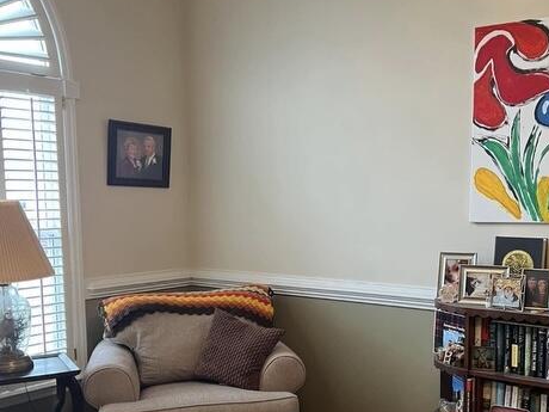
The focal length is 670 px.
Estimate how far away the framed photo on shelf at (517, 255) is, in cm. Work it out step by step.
Endpoints: (493, 253), (547, 254)
Real size ~ 25.3 cm
Apparent size = sqrt((547 - 493)**2 + (254 - 253)**2) = 54 px
Distance from the camera = focal length * real size / apparent size = 670 * 25.3 / 54 = 313.9 cm
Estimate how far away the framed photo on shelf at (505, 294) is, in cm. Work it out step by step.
Endpoints: (508, 273), (508, 310)
Real size ~ 17.1 cm
Apparent size = 310 - 273 = 37 px
Distance from the camera = focal length * real size / apparent size = 670 * 17.1 / 37 = 309.6 cm
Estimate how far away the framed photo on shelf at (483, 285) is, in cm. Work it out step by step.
Endpoints: (460, 273), (508, 273)
Real size ~ 22.4 cm
Apparent size = 508 - 460 = 48 px
Distance from the camera = focal length * real size / apparent size = 670 * 22.4 / 48 = 312.7 cm
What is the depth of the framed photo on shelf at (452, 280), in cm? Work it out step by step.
Endpoints: (453, 252), (453, 302)
Real size ~ 24.8 cm
Apparent size = 302 - 252 = 50 px
Distance from the camera = focal length * real size / apparent size = 670 * 24.8 / 50 = 332.3 cm
